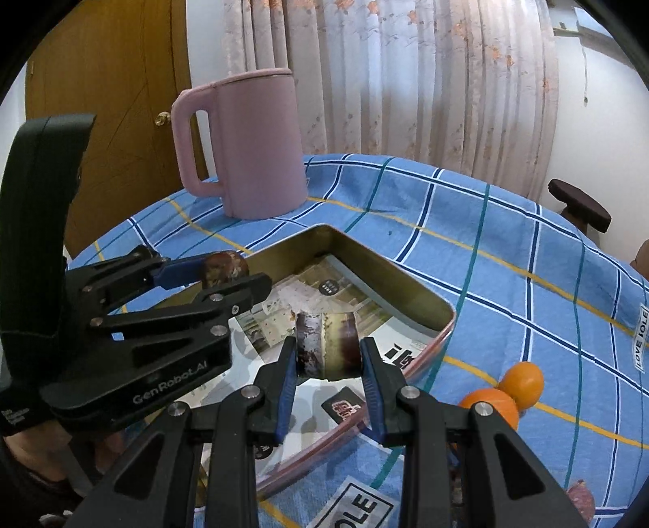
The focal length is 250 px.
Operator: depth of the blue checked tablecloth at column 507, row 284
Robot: Roughly 8.6in.
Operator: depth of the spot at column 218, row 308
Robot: Roughly 4.1in.
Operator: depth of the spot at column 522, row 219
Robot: Roughly 9.2in.
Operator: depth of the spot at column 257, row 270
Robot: Roughly 8.3in.
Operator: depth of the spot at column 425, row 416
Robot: Roughly 2.5in.
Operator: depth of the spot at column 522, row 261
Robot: Roughly 9.0in.
